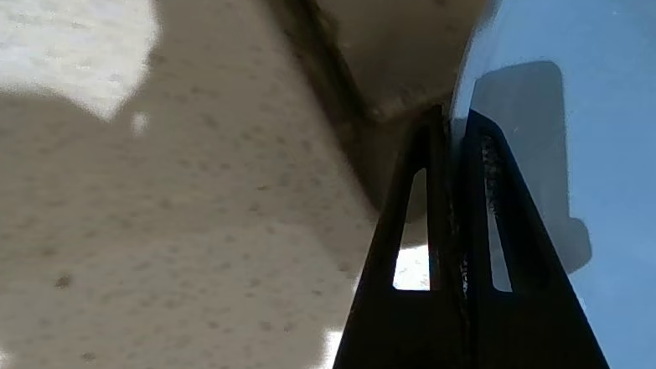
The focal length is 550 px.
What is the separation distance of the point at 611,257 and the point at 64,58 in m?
0.178

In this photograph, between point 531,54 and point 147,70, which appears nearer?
point 531,54

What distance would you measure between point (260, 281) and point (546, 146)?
108 mm

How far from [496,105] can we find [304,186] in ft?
0.263

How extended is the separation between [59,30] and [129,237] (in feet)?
0.229

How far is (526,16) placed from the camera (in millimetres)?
122

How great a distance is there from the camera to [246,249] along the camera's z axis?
193mm

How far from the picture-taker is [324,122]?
7.13 inches

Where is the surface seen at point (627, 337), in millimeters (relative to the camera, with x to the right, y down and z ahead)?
(89, 46, 155)

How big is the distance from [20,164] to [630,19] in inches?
7.39

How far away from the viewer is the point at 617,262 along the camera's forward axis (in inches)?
5.89

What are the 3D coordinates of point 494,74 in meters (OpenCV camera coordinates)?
(0.040, -0.027, 0.126)

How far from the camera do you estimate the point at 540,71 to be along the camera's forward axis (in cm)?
12.9

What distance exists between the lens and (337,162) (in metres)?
0.188

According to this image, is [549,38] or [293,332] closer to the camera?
[549,38]

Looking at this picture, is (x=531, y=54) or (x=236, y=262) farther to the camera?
(x=236, y=262)

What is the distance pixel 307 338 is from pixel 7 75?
0.427 ft

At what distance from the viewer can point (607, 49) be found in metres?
0.131

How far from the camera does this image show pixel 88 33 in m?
0.179

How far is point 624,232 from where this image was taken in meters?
0.148

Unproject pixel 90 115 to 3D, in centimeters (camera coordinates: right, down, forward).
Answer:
(-7.6, -2.3, 18.4)
